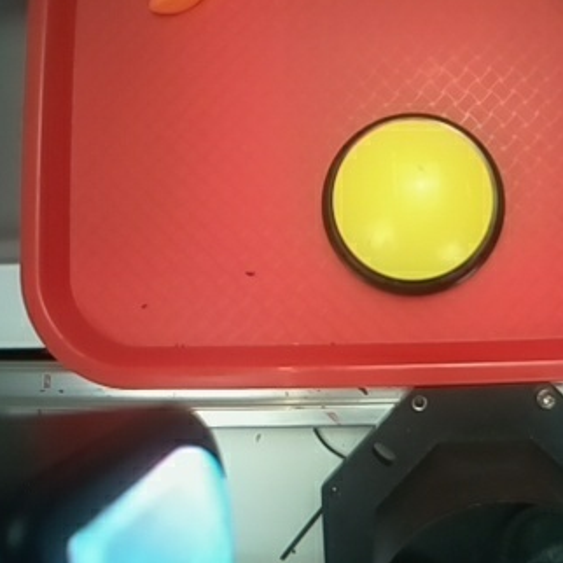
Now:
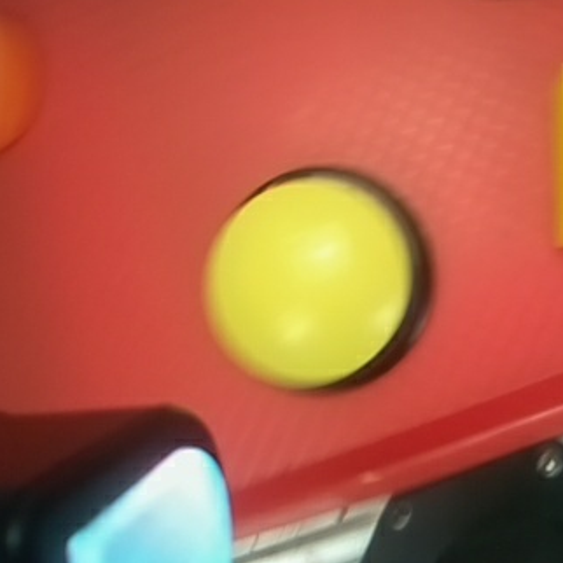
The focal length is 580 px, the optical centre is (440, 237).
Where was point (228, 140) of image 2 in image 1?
[365, 72]
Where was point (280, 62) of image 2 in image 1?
[427, 24]
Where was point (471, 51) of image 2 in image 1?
out of view
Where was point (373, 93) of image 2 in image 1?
[493, 75]
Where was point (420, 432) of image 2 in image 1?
[447, 349]
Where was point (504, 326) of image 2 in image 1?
[537, 288]
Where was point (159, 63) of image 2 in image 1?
out of view
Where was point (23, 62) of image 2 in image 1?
out of view
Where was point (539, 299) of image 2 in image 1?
out of view
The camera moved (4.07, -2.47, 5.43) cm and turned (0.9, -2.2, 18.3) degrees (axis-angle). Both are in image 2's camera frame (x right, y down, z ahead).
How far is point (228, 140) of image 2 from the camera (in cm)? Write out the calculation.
In image 1: (365, 72)
Lens distortion: small
Without the rotation = (365, 72) rotated by (-0.9, 2.2, -18.3) degrees = (341, 111)
Shift in x = 341 − 228 = 113 px
Pixels from centre = 341 − 440 = -99 px
Depth = (focal length × move right − pixels from centre × move ahead) ÷ shift = (580 × 4.07 − (-99) × 5.43) ÷ 113 = (2360.6 − (-537.57)) ÷ 113 = 2898.17 ÷ 113 = 25.6 cm
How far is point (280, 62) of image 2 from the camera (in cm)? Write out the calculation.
In image 1: (427, 24)
Lens distortion: small
Without the rotation = (427, 24) rotated by (-0.9, 2.2, -18.3) degrees = (385, 46)
Shift in x = 385 − 280 = 105 px
Pixels from centre = 385 − 440 = -55 px
Depth = (focal length × move right − pixels from centre × move ahead) ÷ shift = (580 × 4.07 − (-55) × 5.43) ÷ 105 = (2360.6 − (-298.65)) ÷ 105 = 2659.25 ÷ 105 = 25.3 cm
